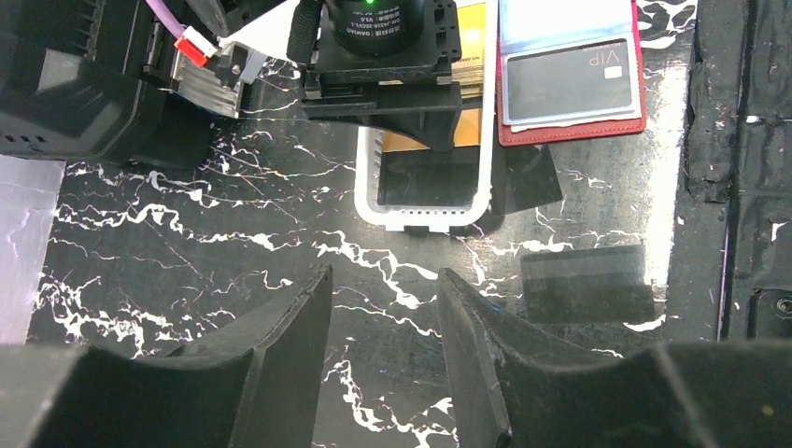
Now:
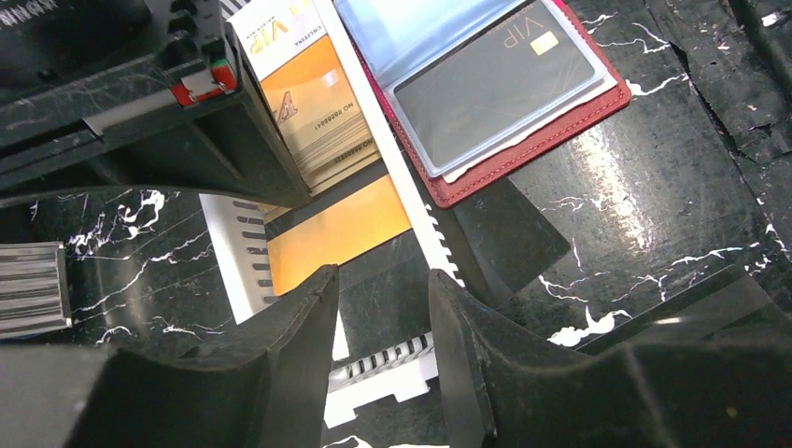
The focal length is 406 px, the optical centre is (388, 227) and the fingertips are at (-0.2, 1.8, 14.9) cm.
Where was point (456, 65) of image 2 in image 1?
[554, 61]
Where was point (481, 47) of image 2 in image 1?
[575, 56]
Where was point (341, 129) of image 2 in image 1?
[466, 69]
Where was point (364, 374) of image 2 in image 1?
[418, 213]
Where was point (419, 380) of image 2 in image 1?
[446, 225]
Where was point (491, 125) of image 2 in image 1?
[555, 108]
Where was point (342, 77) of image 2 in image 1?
[482, 36]
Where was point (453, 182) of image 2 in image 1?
[515, 132]
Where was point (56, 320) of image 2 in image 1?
[229, 111]
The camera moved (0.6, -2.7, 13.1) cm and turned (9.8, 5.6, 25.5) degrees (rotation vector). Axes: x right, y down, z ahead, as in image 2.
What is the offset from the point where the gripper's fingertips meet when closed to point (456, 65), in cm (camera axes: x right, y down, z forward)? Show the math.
Match in image 1: (554, 61)
Lens distortion: small, but the parallax is too slight for a reliable depth
Depth ≈ 20.9 cm
Right of the camera = (x − centre x) × depth / focal length = (456 − 388) × 20.9 / 406 = 3.5 cm
Down from the camera = (y − centre y) × depth / focal length = (65 − 227) × 20.9 / 406 = -8.3 cm
From the fingertips = (right, down, depth) − fingertips = (3.5, -8.3, 20.9) − (-0.2, 1.8, 14.9) = (3.7, -10.1, 6.0) cm
Between the fingers? no
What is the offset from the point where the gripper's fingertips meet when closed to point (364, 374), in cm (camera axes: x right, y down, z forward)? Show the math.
Match in image 1: (418, 213)
Lens distortion: small
Without the rotation = (418, 213) rotated by (-9.8, -5.6, -25.5) degrees = (386, 278)
Shift in y = 278 − 374 = -96 px
Pixels from centre = 278 − 227 = 51 px
Depth = (focal length × move down − pixels from centre × move ahead) / shift = (406 × (-2.7) − 51 × 13.1) / (-96) = (-1096.2 − 668.1) / (-96) = -1764.3 / (-96) = 18.4 cm
Right of the camera = (x − centre x) × depth / focal length = (364 − 388) × 18.4 / 406 = -1.1 cm
Down from the camera = (y − centre y) × depth / focal length = (374 − 227) × 18.4 / 406 = 6.7 cm
From the fingertips = (right, down, depth) − fingertips = (-1.1, 6.7, 18.4) − (-0.2, 1.8, 14.9) = (-0.9, 4.9, 3.5) cm
Between the fingers? no
